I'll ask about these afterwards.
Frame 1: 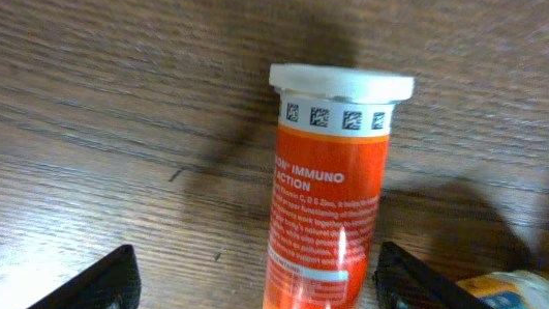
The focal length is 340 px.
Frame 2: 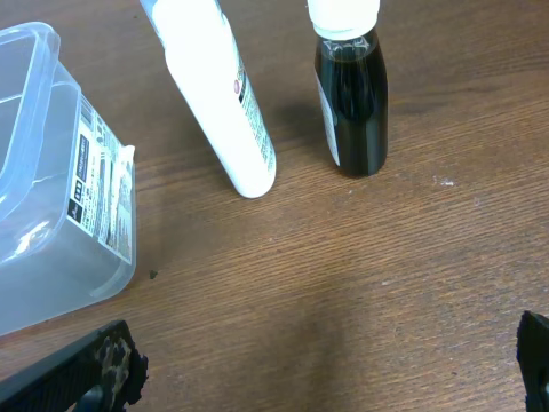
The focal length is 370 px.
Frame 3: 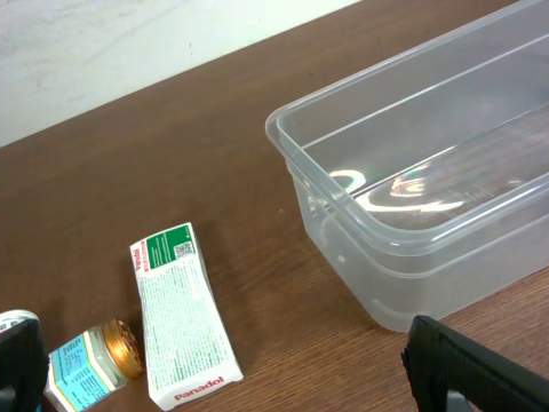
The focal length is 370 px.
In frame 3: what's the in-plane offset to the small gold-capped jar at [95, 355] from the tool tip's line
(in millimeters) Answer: Move the gripper 76 millimetres to the left and 96 millimetres down.
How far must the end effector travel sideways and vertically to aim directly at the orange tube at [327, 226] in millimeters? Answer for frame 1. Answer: The offset is 17 millimetres to the right and 20 millimetres up.
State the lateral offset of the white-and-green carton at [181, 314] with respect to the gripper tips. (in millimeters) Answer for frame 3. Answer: It's 30 millimetres to the left.
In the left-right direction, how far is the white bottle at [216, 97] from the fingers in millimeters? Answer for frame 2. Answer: Should be 44 millimetres to the left.
